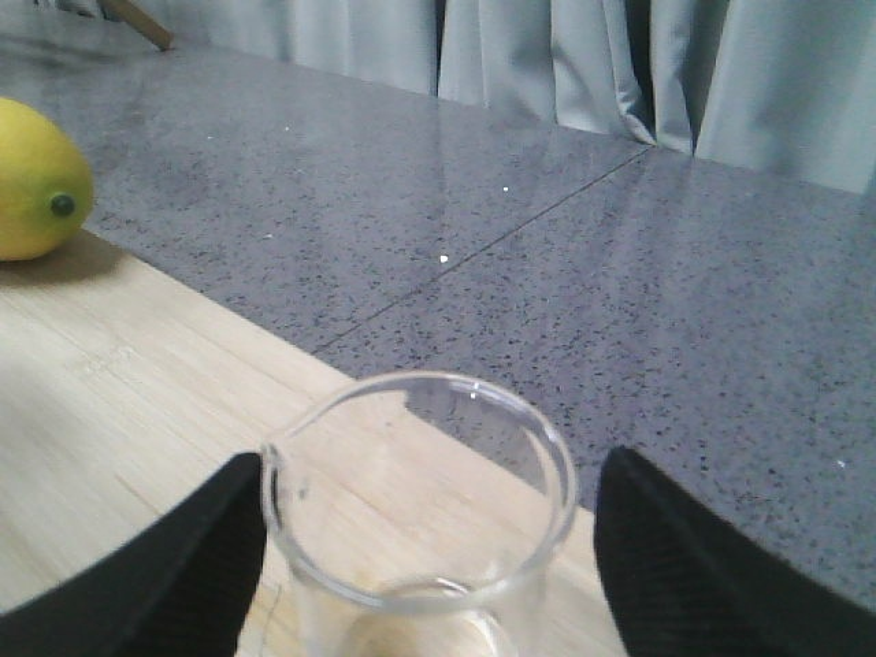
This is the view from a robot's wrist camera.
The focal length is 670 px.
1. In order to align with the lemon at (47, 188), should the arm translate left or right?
Left for the lemon at (47, 188).
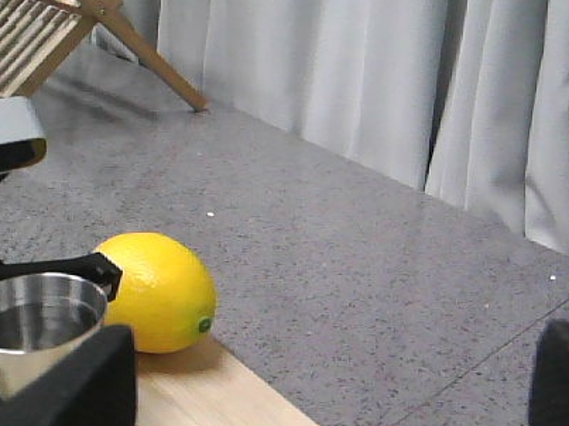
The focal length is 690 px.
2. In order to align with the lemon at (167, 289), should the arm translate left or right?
Left for the lemon at (167, 289).
